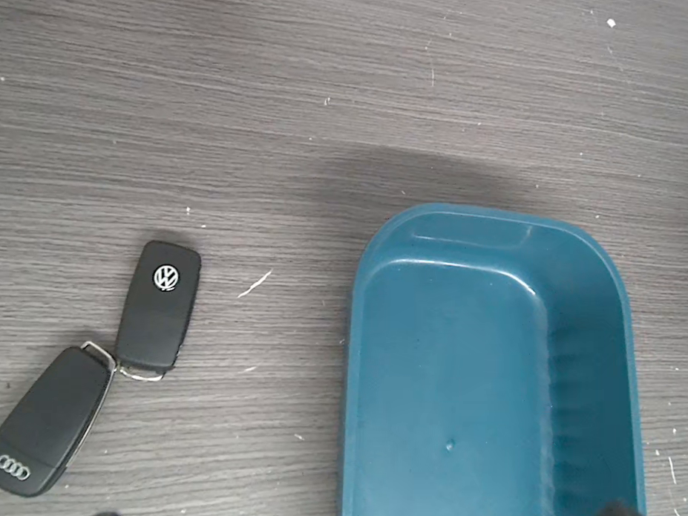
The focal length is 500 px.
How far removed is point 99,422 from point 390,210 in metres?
0.206

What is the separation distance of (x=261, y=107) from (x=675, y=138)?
34.7 cm

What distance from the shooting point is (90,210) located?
28.4 centimetres

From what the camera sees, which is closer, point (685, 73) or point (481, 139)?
point (481, 139)

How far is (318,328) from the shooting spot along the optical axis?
0.303 metres

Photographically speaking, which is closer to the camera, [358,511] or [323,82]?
[358,511]

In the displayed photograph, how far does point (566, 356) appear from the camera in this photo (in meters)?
0.312

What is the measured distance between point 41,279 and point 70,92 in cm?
10.4

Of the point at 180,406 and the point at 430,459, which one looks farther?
the point at 430,459

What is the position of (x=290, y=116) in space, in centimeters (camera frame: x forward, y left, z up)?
(32.7, 3.5, 8.7)

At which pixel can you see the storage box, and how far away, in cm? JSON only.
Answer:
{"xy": [448, 448], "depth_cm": 30.3}

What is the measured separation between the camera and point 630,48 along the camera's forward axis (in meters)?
0.428

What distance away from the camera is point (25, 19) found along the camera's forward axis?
29.5 cm

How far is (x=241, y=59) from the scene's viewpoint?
326mm

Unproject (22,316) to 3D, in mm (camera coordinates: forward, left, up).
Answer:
(265, 169, -29)

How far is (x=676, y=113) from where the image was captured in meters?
0.425

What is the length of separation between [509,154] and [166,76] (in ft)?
0.793

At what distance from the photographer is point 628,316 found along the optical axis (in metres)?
0.275
